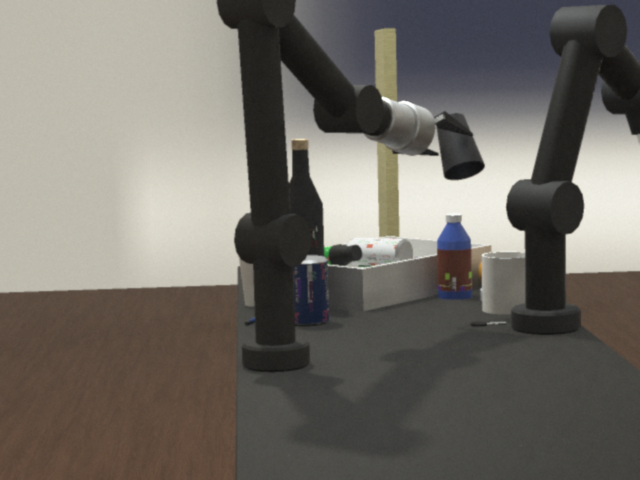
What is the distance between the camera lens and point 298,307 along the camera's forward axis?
2408mm

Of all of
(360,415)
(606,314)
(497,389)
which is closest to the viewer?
(360,415)

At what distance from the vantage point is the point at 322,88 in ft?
7.110

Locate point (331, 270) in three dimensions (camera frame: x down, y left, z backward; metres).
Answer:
(0.054, -0.020, -2.586)

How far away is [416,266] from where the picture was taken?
264.5cm

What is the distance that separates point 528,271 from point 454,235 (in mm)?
335

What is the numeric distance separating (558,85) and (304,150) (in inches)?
18.51

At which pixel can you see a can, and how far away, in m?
(311, 292), 2.404 m

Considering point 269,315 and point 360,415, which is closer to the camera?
point 360,415

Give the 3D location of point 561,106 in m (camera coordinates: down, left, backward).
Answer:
(-0.212, -0.383, -2.307)

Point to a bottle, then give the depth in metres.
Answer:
(454, 260), 2.630 metres

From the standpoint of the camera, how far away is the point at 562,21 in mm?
2340

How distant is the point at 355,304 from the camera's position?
255.5 centimetres

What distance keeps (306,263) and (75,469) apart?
5.838 ft

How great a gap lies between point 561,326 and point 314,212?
0.497 meters

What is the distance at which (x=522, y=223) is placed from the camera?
2310 millimetres

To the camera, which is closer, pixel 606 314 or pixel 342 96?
pixel 342 96

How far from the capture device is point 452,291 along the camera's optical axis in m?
2.638

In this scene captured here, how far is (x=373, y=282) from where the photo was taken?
2559 mm
